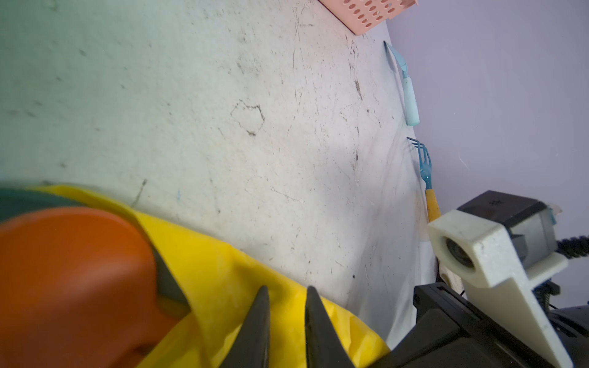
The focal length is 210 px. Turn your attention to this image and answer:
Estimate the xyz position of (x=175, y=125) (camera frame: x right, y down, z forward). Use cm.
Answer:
(-5.0, -2.3, 9.2)

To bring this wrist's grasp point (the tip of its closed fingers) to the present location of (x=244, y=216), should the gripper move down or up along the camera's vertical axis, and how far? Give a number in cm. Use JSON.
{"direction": "up", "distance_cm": 3.4}

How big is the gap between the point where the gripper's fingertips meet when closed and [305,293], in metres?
0.025

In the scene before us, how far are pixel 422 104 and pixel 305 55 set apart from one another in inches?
21.06

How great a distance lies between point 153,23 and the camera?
94 millimetres

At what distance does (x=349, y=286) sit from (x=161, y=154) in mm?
161

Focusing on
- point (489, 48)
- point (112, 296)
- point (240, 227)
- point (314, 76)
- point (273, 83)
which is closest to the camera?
point (112, 296)

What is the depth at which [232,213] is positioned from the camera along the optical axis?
104 millimetres

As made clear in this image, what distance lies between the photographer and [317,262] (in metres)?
0.145

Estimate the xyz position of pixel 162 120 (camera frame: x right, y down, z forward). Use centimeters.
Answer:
(-5.4, -2.4, 8.8)

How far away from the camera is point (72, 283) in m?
0.055

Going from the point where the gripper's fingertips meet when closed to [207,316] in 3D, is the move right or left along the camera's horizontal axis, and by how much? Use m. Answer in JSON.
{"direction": "left", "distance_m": 0.030}

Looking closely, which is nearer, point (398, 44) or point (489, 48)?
point (489, 48)

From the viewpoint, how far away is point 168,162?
0.284 ft

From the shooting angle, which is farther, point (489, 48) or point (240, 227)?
point (489, 48)

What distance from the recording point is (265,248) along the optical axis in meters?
0.115

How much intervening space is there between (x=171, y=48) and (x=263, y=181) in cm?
7.5

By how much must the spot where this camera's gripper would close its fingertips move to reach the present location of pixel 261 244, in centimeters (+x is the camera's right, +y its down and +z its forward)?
(-1.4, -1.9, 1.9)

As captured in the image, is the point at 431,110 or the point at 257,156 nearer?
the point at 257,156

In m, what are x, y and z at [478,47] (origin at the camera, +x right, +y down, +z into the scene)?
(0.455, -0.300, 0.495)

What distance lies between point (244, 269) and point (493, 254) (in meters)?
0.122

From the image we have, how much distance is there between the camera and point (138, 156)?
0.259ft

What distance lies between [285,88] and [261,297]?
0.133m

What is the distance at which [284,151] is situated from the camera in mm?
142

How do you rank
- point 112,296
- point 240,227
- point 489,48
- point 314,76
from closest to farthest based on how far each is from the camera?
point 112,296, point 240,227, point 314,76, point 489,48

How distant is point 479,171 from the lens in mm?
523

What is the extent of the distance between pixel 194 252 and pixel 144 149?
0.042 meters
